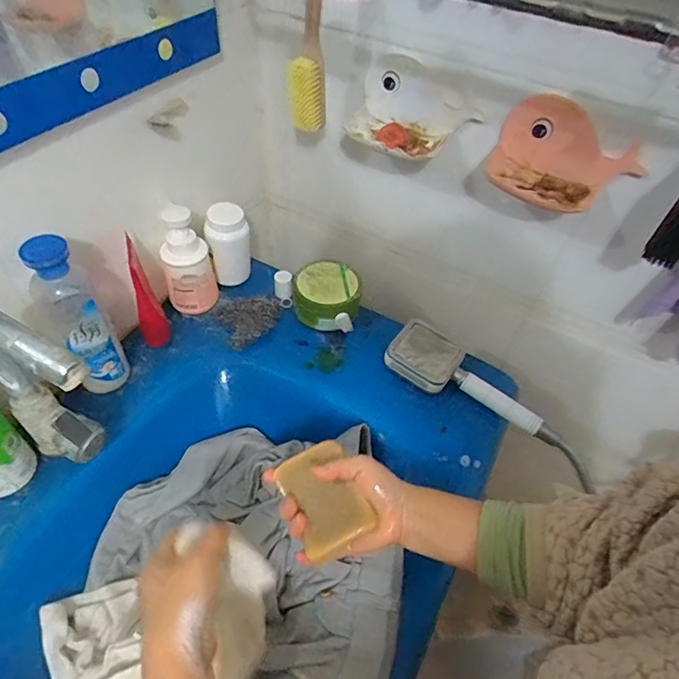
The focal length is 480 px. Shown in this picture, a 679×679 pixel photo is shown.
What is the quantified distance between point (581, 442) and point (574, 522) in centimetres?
49.8

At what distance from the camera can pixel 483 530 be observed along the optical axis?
433mm

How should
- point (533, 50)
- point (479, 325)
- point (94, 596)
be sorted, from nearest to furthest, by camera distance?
point (533, 50), point (94, 596), point (479, 325)

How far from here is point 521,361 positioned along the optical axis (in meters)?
0.77

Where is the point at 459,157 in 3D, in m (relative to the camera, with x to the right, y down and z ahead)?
(0.152, -0.231, 0.606)

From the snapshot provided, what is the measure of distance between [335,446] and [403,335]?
0.24m

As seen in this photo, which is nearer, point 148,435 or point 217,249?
point 148,435

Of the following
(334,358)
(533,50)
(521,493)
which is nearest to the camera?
(533,50)

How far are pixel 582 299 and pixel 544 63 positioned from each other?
316 mm

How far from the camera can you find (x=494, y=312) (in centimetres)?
74.7

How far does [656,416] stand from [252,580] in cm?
64.2

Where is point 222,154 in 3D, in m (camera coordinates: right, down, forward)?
(-0.166, -0.263, 0.677)

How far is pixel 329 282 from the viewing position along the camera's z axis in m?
0.70

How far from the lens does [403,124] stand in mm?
621

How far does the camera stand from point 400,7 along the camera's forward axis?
0.53 meters

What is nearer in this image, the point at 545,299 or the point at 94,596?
the point at 94,596

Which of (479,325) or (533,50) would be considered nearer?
(533,50)

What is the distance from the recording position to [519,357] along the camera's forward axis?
77.1cm

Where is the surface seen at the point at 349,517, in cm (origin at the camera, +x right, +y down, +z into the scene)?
(0.9, 16.8, 45.0)

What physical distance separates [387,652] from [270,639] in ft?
0.42

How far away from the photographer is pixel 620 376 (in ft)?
2.31

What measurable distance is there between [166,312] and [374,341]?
0.995 feet

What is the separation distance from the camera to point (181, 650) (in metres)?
0.30
